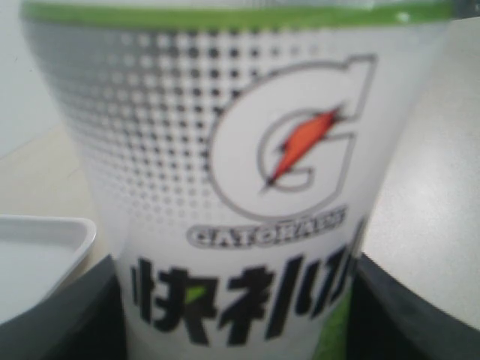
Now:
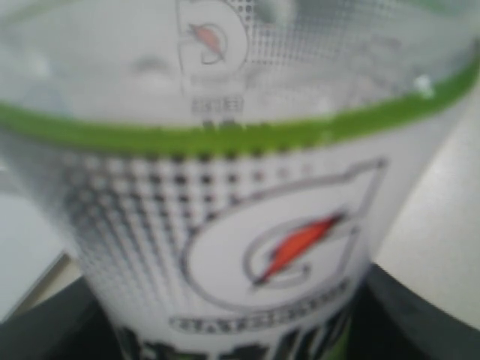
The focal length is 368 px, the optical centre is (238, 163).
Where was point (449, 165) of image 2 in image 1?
[434, 188]
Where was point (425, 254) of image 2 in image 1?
[413, 276]
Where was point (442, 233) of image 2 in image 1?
[429, 254]
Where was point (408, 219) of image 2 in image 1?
[395, 242]
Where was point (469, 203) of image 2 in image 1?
[455, 223]
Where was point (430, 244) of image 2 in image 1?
[418, 265]
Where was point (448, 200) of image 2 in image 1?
[435, 221]
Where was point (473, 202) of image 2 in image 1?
[459, 222]
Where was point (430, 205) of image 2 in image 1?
[416, 227]
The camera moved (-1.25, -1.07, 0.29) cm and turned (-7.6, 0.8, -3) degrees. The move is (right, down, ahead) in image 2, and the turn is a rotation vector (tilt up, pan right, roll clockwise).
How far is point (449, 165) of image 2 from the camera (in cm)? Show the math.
Match in image 1: (434, 188)
Lens distortion: small
With the camera's turn undone = (434, 188) rotated by (7.6, -0.8, 3) degrees = (427, 149)
Parallax in x = 427 - 449 = -22 px
Pixels from centre = 427 - 238 = 189 px
Depth = (focal length * move right - pixels from centre * move ahead) / parallax = (368 * (-1.25) - 189 * 0.29) / (-22) = (-460 - 54.81) / (-22) = -514.81 / (-22) = 23.4 cm
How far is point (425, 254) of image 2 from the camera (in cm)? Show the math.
Match in image 1: (413, 276)
Lens distortion: small
With the camera's turn undone = (413, 276) rotated by (7.6, -0.8, 3) degrees = (397, 232)
Parallax in x = 397 - 425 = -28 px
Pixels from centre = 397 - 238 = 159 px
Depth = (focal length * move right - pixels from centre * move ahead) / parallax = (368 * (-1.25) - 159 * 0.29) / (-28) = (-460 - 46.11) / (-28) = -506.11 / (-28) = 18.1 cm
